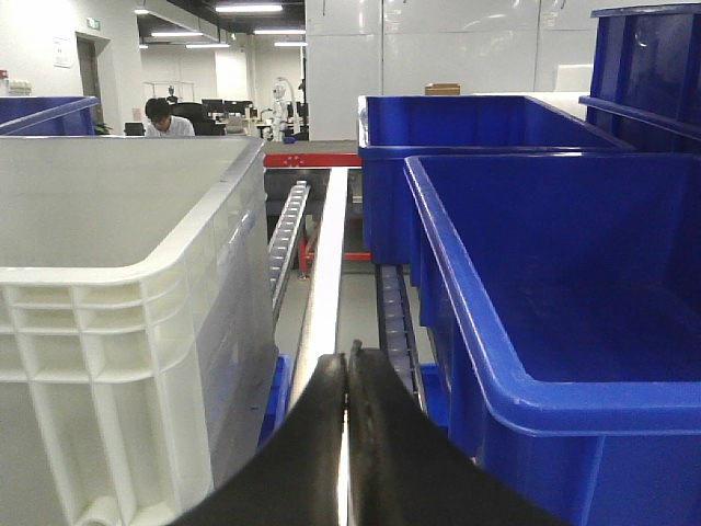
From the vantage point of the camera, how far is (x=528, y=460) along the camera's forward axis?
0.242m

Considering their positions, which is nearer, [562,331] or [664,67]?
[562,331]

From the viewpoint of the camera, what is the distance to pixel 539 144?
1030 millimetres

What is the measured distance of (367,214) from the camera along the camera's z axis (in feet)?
2.594

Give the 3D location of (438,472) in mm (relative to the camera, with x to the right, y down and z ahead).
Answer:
(11, 29, 70)

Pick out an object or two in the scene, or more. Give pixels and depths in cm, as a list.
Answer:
- open blue bin (571, 285): 73.4 cm

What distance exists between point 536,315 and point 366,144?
373mm

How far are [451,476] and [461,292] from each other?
0.850 ft

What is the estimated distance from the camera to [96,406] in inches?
9.96

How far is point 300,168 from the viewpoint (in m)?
1.353

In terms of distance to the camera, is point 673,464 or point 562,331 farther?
point 562,331

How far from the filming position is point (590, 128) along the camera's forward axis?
0.881 meters

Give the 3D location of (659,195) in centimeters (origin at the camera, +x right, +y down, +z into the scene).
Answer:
(39.5, -6.9, 69.5)

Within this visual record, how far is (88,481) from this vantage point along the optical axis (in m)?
0.277

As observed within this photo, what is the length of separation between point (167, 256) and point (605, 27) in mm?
940

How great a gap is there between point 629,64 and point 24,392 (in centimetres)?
94.0

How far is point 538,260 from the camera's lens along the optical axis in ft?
2.389

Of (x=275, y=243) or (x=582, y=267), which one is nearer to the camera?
(x=582, y=267)
